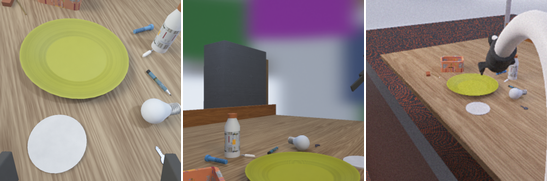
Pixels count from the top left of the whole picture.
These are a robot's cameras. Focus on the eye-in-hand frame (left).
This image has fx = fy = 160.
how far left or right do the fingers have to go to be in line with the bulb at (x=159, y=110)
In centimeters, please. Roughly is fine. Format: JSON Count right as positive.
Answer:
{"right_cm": 11}
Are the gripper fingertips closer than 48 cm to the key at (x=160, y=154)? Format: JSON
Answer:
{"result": true}
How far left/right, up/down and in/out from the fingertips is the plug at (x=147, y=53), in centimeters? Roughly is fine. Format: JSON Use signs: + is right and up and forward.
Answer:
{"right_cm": 13, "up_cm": 2, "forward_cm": 38}
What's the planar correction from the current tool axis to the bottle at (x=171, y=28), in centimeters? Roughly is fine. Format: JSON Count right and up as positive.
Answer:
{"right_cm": 18, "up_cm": 8}
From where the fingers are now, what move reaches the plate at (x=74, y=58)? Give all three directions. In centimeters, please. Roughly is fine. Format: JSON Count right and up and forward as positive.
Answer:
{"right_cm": -7, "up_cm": 1, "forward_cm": 32}
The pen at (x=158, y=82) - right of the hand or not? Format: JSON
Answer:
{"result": true}
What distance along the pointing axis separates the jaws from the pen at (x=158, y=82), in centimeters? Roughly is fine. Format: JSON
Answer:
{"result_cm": 31}
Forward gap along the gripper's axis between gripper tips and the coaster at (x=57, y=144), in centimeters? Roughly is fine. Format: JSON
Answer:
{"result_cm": 16}
